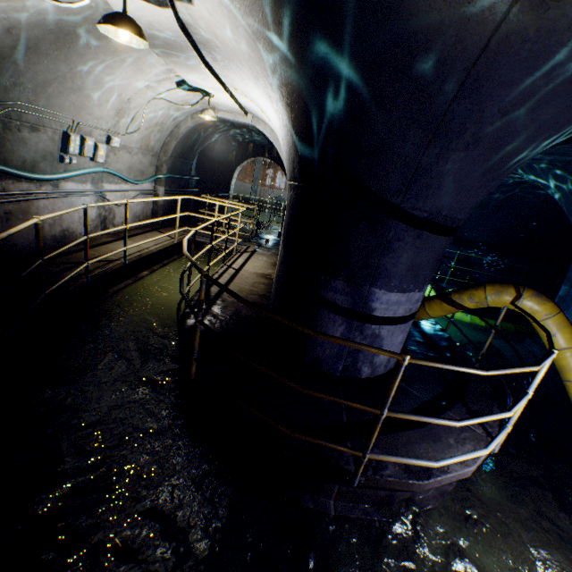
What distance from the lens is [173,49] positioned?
14.4ft

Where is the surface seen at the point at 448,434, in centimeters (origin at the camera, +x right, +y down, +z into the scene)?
(181, 166, 318)

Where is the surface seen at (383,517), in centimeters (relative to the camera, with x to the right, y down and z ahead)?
(99, 234, 288)

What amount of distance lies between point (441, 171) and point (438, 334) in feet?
13.5

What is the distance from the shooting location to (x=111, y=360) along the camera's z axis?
4.59 meters

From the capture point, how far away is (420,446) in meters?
2.94

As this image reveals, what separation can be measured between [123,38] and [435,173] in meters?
3.41

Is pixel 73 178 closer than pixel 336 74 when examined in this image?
No

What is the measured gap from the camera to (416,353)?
4.86 metres

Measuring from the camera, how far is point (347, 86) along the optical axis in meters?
2.46

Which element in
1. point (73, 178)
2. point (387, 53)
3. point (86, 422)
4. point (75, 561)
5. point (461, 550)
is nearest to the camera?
point (387, 53)

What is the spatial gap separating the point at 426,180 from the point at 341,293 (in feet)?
4.84

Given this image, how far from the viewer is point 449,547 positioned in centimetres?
282

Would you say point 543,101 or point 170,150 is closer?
point 543,101

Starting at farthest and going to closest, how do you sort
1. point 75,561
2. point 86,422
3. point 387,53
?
point 86,422
point 75,561
point 387,53

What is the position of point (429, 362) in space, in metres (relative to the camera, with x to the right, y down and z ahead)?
(1.04, 0.55, 2.07)

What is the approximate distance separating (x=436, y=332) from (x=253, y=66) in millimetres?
5618

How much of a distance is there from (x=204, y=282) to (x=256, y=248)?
6791 millimetres

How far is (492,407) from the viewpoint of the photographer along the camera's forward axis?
3840 mm

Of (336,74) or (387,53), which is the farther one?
(336,74)

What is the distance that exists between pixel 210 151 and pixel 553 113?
14.4m

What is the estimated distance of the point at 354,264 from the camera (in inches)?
129

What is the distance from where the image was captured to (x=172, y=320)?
6109 millimetres
